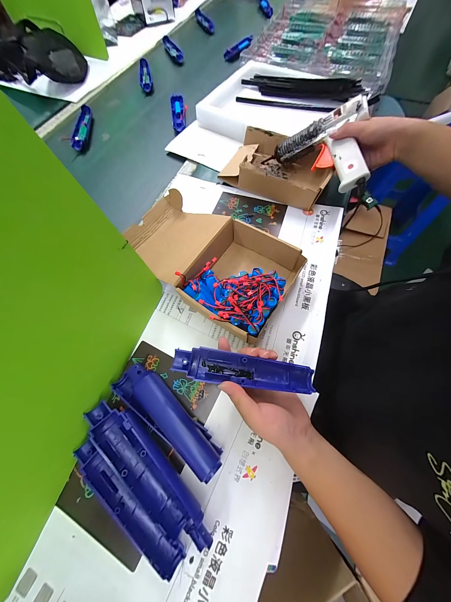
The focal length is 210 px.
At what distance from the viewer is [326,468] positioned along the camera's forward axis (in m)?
0.245

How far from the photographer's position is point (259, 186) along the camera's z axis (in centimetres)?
43.3

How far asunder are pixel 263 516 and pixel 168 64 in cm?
113.9

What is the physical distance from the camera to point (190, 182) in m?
0.475

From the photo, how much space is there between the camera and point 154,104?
0.604 m

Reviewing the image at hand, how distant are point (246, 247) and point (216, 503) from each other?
14.84 inches

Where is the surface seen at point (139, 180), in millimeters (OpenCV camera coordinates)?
(-210, -293, 517)

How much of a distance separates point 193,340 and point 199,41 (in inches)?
41.84

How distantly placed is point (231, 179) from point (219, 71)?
1.802ft

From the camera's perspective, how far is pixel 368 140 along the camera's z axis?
0.360 meters

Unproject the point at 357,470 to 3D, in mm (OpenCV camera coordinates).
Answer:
(158, 203, 254)

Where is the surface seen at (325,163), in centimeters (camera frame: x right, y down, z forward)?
(18.8, -25.8, 39.9)

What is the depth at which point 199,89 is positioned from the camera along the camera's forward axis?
0.680 metres

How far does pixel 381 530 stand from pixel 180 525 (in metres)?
0.210

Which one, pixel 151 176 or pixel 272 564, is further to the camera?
pixel 151 176

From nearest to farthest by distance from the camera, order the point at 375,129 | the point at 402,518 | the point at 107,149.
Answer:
the point at 402,518
the point at 375,129
the point at 107,149

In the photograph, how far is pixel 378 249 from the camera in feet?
2.772

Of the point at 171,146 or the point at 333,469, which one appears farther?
the point at 171,146

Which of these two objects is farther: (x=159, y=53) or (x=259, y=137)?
(x=159, y=53)

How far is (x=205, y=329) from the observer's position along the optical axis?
13.56 inches

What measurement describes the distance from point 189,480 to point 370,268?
0.874 metres

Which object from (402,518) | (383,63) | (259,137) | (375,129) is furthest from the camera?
(383,63)

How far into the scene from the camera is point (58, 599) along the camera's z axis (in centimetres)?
22.5
